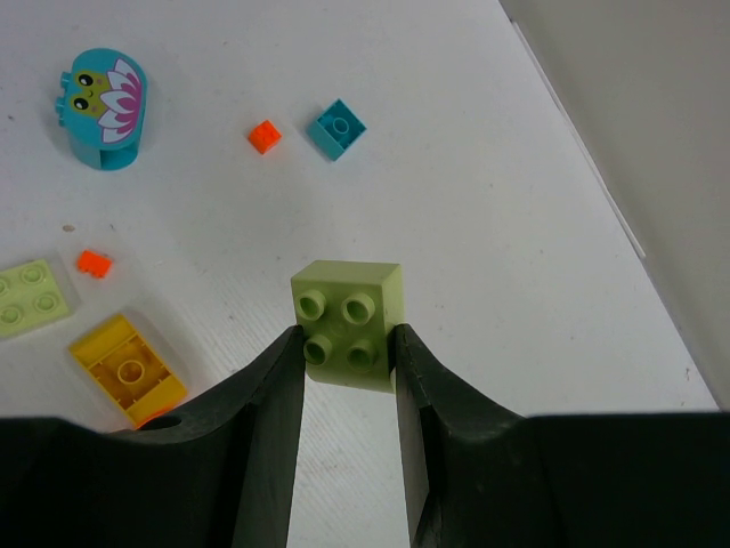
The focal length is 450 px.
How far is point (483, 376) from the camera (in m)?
0.389
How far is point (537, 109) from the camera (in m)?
0.495
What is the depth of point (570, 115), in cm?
53.9
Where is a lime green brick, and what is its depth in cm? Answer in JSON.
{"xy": [31, 299], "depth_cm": 22.9}
